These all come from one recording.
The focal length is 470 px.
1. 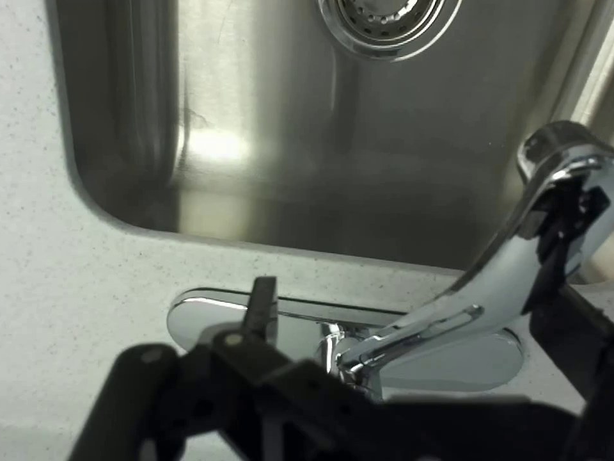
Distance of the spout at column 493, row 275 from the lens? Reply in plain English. About 0.157 metres from the camera.
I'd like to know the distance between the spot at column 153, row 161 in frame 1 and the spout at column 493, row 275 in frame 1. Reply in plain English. It comes to 0.325 metres.
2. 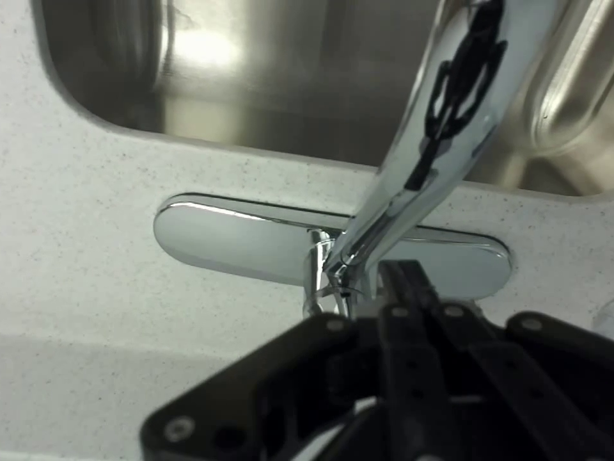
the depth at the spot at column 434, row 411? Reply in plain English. It's roughly 0.083 metres from the lens.
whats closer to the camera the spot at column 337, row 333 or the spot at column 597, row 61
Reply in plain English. It's the spot at column 337, row 333.
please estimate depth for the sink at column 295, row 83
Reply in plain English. Around 0.420 metres.
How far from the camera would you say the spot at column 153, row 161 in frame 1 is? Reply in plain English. The spot at column 153, row 161 in frame 1 sits about 0.405 metres away.
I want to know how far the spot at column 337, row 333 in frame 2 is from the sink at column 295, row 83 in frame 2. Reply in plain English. They're about 0.342 metres apart.
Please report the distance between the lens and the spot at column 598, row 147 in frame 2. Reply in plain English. Maybe 0.370 metres.
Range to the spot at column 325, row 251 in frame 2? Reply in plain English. 0.311 metres or so.
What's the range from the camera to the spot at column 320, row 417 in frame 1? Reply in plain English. 0.083 metres from the camera.
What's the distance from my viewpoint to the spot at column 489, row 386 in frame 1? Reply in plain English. Approximately 0.349 metres.
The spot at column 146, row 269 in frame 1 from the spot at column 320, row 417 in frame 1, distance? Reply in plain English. 0.261 metres or so.
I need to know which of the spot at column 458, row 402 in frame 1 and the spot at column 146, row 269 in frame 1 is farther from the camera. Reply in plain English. The spot at column 146, row 269 in frame 1, it's more distant.
